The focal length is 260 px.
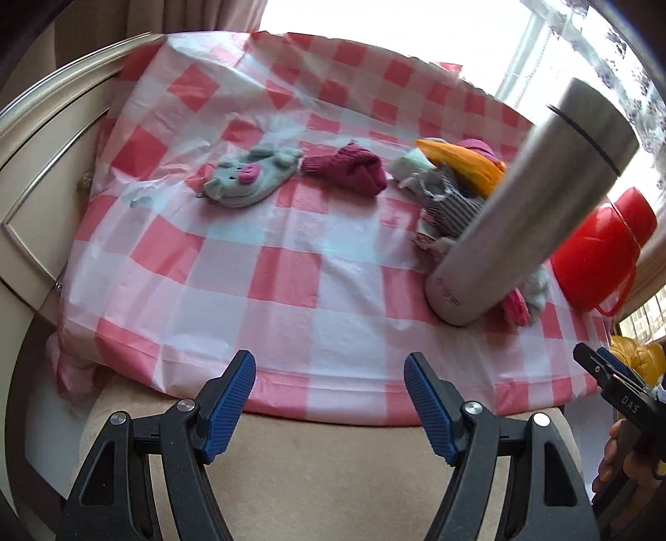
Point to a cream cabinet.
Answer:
(38, 175)

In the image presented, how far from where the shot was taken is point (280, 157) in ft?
0.88

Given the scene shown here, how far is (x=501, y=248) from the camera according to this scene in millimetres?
138

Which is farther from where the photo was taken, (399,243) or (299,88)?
(299,88)

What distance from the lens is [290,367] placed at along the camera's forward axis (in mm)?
172

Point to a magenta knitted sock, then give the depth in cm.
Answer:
(346, 167), 25.9 cm

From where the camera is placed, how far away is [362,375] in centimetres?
17.7

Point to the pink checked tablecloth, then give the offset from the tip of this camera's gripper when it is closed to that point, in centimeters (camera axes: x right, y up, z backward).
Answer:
(291,271), offset (-3.1, 4.8, -8.5)

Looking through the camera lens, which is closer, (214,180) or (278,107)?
(214,180)

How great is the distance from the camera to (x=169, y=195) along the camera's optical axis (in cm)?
20.9

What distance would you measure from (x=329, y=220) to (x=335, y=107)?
0.33 meters

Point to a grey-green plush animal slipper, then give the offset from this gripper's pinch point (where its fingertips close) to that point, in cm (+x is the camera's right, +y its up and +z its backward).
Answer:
(246,179), offset (-8.0, 13.9, -9.5)

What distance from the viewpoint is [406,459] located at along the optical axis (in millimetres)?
146

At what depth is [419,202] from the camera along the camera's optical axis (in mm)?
301

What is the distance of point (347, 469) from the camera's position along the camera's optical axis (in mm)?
138

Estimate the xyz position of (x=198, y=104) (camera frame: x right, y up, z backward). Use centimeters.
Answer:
(-16.1, 22.6, -22.7)

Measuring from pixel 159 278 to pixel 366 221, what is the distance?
0.685 feet

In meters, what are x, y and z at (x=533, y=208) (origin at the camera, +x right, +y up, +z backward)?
(0.118, 0.045, -0.107)

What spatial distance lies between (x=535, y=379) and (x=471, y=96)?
57.9 centimetres

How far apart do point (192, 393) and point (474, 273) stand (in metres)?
0.21

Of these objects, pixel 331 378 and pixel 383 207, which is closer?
pixel 331 378
